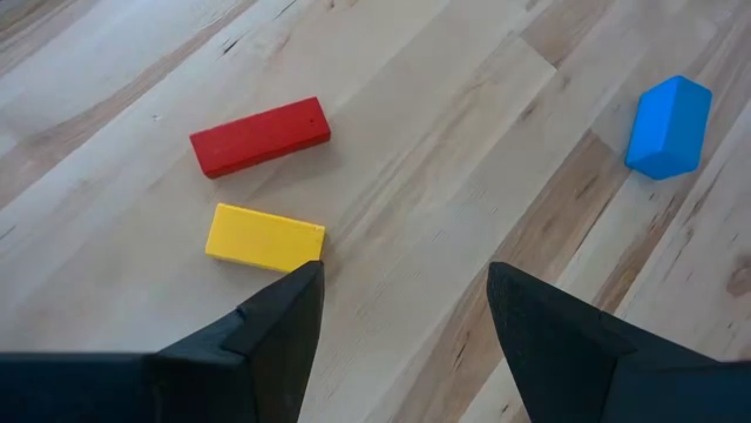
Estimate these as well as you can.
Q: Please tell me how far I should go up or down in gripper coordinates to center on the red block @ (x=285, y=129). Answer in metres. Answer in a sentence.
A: The up/down offset of the red block @ (x=285, y=129) from the tool axis, in the end effector's frame, is 0.027 metres up.
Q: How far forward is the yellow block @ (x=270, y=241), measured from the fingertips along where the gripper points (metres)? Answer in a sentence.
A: Measured along the approach axis, the fingertips are short of the yellow block @ (x=270, y=241) by 0.094 metres.
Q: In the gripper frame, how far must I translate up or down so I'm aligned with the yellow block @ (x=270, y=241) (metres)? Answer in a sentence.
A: The up/down move of the end effector in its own frame that lines it up with the yellow block @ (x=270, y=241) is 0.029 metres down.
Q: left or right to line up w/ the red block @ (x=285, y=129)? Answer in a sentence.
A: The side of the gripper that the red block @ (x=285, y=129) is on is the left.
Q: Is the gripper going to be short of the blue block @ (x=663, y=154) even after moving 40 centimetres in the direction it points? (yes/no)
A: no
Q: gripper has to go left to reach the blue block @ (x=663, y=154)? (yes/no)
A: no
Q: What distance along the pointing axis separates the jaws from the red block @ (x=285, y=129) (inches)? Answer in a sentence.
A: The remaining forward travel before the fingers are even with the red block @ (x=285, y=129) is 5.0 inches.
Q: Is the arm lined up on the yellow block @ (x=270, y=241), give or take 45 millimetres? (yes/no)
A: no
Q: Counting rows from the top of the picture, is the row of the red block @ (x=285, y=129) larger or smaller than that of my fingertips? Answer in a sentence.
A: The row number is smaller for the red block @ (x=285, y=129).
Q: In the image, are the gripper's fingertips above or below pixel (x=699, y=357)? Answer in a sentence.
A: In the image, the gripper's fingertips are above pixel (x=699, y=357).
